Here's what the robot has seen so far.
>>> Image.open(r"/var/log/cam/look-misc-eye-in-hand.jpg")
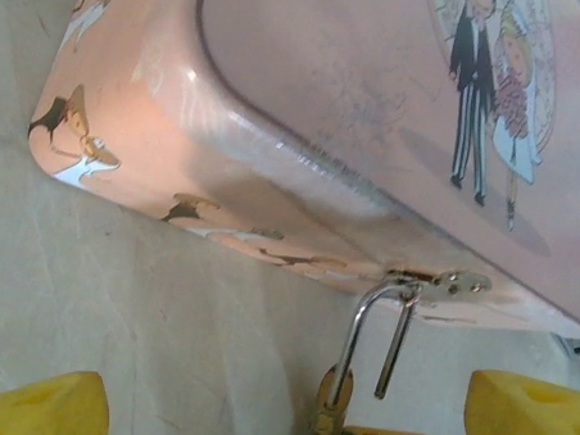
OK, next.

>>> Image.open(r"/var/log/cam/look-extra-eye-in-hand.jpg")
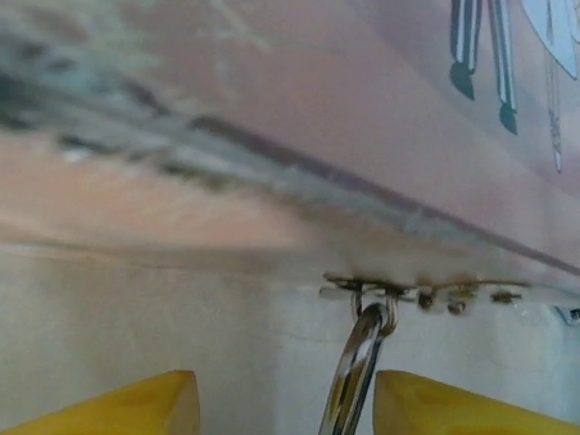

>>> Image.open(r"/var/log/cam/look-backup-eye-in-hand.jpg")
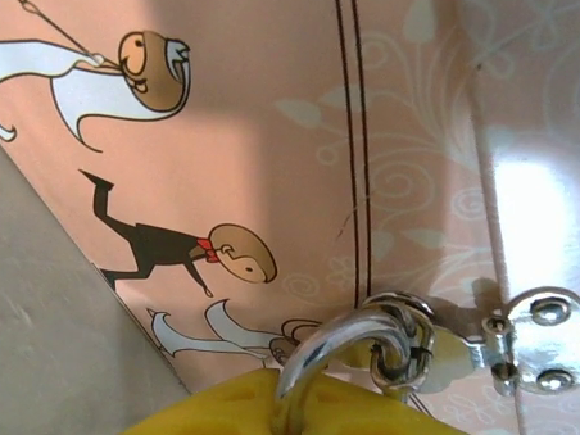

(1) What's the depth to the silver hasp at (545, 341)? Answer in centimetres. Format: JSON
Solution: {"value_cm": 7.8}
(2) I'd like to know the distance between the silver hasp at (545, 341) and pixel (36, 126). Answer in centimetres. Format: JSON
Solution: {"value_cm": 8.5}
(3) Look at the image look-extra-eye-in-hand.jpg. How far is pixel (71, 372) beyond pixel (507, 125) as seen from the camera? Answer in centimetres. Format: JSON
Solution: {"value_cm": 3.2}
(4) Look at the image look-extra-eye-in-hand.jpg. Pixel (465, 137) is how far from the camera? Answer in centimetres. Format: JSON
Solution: {"value_cm": 6.2}
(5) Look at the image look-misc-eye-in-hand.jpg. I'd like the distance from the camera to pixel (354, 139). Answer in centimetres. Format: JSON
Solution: {"value_cm": 11.7}
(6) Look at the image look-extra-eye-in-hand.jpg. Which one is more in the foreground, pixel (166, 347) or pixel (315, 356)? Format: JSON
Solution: {"value": "pixel (166, 347)"}
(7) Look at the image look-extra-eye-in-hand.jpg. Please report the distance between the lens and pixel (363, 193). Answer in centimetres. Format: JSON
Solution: {"value_cm": 4.8}
